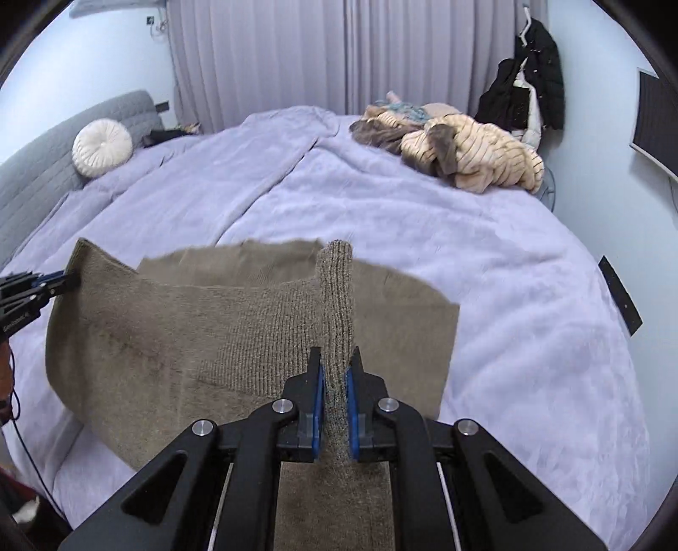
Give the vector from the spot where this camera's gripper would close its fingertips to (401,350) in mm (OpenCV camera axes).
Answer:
(63, 22, 106)

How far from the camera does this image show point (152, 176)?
65.8 centimetres

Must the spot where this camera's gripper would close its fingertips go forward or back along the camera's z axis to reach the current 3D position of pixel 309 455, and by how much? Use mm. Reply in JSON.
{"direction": "back", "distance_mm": 67}

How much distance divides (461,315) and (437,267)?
3.03 inches

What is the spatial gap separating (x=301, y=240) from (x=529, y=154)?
655mm

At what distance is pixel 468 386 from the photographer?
21.1cm

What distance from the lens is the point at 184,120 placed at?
1667 mm

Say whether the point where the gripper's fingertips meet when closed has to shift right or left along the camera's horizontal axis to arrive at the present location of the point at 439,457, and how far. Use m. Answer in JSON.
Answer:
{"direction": "right", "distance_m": 0.031}

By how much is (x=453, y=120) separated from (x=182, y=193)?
2.183 feet

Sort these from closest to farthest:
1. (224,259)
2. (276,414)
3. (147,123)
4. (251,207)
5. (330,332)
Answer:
(276,414)
(330,332)
(224,259)
(251,207)
(147,123)

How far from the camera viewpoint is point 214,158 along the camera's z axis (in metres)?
0.726

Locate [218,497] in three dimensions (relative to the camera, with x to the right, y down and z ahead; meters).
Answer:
(-0.034, 0.061, 0.052)

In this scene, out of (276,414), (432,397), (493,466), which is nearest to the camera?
(493,466)

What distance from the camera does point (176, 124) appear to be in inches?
65.24

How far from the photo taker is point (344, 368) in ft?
0.346

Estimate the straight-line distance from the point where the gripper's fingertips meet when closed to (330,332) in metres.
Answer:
0.028

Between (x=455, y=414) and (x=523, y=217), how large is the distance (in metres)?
0.440

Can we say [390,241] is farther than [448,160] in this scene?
No

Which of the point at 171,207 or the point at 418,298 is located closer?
the point at 418,298

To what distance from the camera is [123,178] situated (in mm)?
735

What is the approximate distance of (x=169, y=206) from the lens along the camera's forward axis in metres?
0.476

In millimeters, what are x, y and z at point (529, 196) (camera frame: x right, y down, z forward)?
(525, -247, 516)

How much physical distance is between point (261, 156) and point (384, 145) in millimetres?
371

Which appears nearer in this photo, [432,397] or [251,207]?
[432,397]

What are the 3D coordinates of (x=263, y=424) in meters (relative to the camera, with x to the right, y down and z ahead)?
(-0.021, 0.040, 0.067)

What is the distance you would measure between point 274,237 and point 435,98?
5.373 ft

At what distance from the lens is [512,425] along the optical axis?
17.0 centimetres
